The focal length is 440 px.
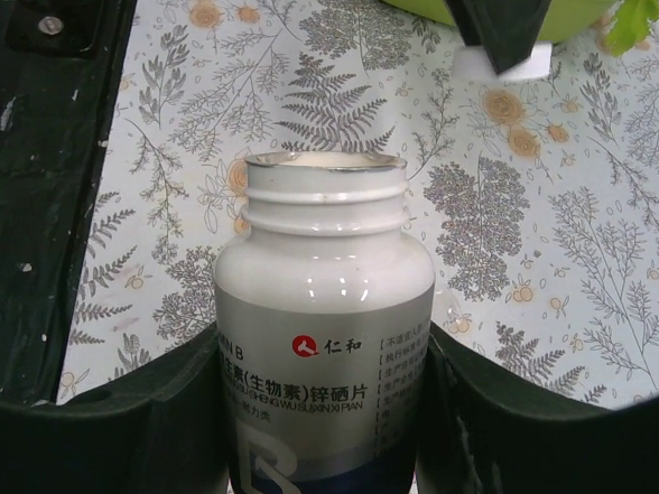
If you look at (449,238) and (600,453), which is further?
(449,238)

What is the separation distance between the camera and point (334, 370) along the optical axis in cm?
8.3

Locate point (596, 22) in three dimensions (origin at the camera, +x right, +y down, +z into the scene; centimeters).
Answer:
(28.1, -23.5, 46.5)

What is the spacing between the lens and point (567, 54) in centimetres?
44.3

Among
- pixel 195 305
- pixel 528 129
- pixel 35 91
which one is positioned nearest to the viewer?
pixel 195 305

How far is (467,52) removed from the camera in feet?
0.57

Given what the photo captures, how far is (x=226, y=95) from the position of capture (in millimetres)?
372

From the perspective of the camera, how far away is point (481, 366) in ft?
0.30

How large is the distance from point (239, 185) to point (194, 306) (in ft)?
0.33

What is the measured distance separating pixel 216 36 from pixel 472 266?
297 millimetres

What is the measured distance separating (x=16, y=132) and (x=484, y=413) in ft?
1.29

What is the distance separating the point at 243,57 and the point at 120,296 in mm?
230

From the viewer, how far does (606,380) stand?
0.32 m

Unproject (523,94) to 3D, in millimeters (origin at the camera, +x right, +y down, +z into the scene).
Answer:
(182, -143, 414)

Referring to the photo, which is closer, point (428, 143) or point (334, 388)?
point (334, 388)

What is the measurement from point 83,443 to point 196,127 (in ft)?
1.11

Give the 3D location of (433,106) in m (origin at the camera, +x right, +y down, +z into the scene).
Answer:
(0.092, -0.124, 0.394)

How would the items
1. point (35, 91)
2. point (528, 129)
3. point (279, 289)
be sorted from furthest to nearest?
1. point (528, 129)
2. point (35, 91)
3. point (279, 289)

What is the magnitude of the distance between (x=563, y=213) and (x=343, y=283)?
0.35m

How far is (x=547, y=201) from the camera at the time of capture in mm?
370

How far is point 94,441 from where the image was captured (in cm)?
5.1

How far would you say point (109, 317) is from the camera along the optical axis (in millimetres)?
290

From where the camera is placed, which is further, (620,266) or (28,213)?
(620,266)
